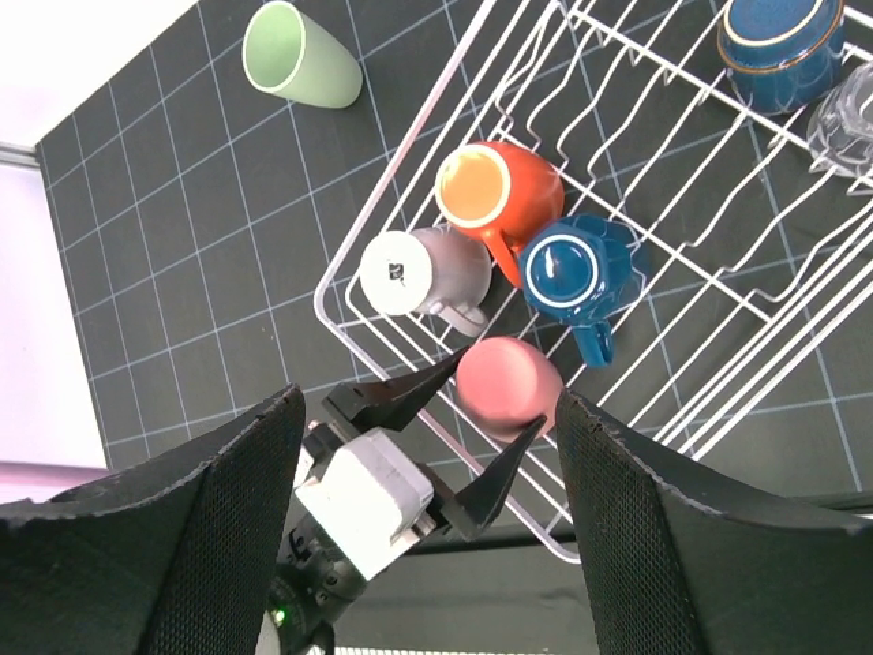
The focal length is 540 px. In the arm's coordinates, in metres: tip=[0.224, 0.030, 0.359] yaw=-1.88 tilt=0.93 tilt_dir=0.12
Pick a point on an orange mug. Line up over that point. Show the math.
Orange mug: pixel (498, 190)
Where the gripper would land: (635, 327)
Error right in the picture ~ -0.073 m
Error up in the picture ~ 0.100 m
Picture right, in the arm's axes = (cos(yaw), sin(yaw)) = (cos(-1.88), sin(-1.88)) = (-0.304, -0.953)
Picture up, in the arm's axes = (-sin(yaw), cos(yaw)) = (0.953, -0.304)
Move = error right * picture right + error up * picture up = -0.073 * (-0.304, -0.953) + 0.100 * (0.953, -0.304) = (0.117, 0.039) m
Goal = tip + move = (0.224, 0.030) + (0.117, 0.039) = (0.341, 0.069) m
Distance to move = sqrt(0.117**2 + 0.039**2) = 0.123 m
Already lined up (within 0.02 m)? 0.123 >= 0.02, so no
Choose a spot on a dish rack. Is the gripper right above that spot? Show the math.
Dish rack: pixel (598, 85)
Where the gripper would land: (635, 327)
Error right in the picture ~ -0.035 m
Error up in the picture ~ 0.207 m
Picture right, in the arm's axes = (cos(yaw), sin(yaw)) = (cos(-1.88), sin(-1.88)) = (-0.304, -0.953)
Picture up, in the arm's axes = (-sin(yaw), cos(yaw)) = (0.953, -0.304)
Move = error right * picture right + error up * picture up = -0.035 * (-0.304, -0.953) + 0.207 * (0.953, -0.304) = (0.208, -0.030) m
Goal = tip + move = (0.224, 0.030) + (0.208, -0.030) = (0.432, 0.000) m
Distance to move = sqrt(0.208**2 + (-0.030)**2) = 0.210 m
Lined up (within 0.02 m)? 0.210 >= 0.02, so no
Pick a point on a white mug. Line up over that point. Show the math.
White mug: pixel (426, 269)
Where the gripper would land: (635, 327)
Error right in the picture ~ -0.134 m
Error up in the picture ~ 0.046 m
Picture right, in the arm's axes = (cos(yaw), sin(yaw)) = (cos(-1.88), sin(-1.88)) = (-0.304, -0.953)
Picture up, in the arm's axes = (-sin(yaw), cos(yaw)) = (0.953, -0.304)
Move = error right * picture right + error up * picture up = -0.134 * (-0.304, -0.953) + 0.046 * (0.953, -0.304) = (0.085, 0.114) m
Goal = tip + move = (0.224, 0.030) + (0.085, 0.114) = (0.309, 0.144) m
Distance to move = sqrt(0.085**2 + 0.114**2) = 0.142 m
Already lined up (within 0.02 m)? 0.142 >= 0.02, so no
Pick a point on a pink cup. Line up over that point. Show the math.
Pink cup: pixel (510, 385)
Where the gripper would land: (635, 327)
Error right in the picture ~ -0.049 m
Error up in the picture ~ -0.029 m
Picture right, in the arm's axes = (cos(yaw), sin(yaw)) = (cos(-1.88), sin(-1.88)) = (-0.304, -0.953)
Picture up, in the arm's axes = (-sin(yaw), cos(yaw)) = (0.953, -0.304)
Move = error right * picture right + error up * picture up = -0.049 * (-0.304, -0.953) + (-0.029) * (0.953, -0.304) = (-0.013, 0.056) m
Goal = tip + move = (0.224, 0.030) + (-0.013, 0.056) = (0.211, 0.086) m
Distance to move = sqrt((-0.013)**2 + 0.056**2) = 0.057 m
Already lined up (within 0.02 m)? 0.057 >= 0.02, so no
